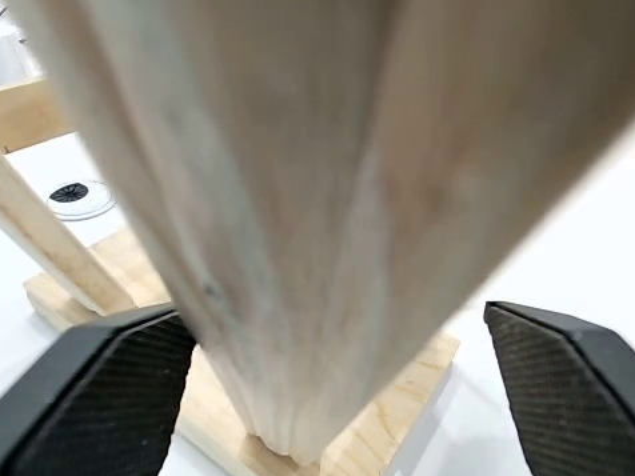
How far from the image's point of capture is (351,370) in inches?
3.13

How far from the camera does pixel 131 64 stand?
0.052 m

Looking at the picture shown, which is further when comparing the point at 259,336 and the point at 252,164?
the point at 259,336

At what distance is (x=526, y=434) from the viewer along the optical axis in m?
0.075

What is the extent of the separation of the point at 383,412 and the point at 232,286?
6.06 inches

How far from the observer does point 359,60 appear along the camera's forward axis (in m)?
0.048

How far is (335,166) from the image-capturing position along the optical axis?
5.1 centimetres

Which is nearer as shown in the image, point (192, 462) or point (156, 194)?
point (156, 194)

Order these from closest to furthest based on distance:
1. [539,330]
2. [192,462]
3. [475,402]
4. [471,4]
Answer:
[471,4] < [539,330] < [192,462] < [475,402]

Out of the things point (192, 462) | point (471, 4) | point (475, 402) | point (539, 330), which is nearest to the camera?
point (471, 4)

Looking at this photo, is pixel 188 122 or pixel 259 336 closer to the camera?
pixel 188 122

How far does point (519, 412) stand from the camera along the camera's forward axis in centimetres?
7.8

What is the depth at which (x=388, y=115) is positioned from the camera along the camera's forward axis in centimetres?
5.0

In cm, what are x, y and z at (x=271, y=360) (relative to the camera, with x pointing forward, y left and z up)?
(8.4, 1.0, -2.6)

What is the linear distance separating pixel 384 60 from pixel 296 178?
16 millimetres

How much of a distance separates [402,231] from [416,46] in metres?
0.021

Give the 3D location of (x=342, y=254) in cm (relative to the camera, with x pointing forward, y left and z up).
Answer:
(5.8, -0.4, -0.2)

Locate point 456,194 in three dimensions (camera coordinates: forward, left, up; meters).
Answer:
(0.054, -0.019, 0.006)

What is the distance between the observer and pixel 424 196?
0.175ft

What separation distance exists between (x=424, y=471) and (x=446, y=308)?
17.9cm

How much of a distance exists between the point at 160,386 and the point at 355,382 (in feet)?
0.127

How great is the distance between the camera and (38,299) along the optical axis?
0.247 meters

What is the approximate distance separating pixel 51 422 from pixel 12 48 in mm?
529
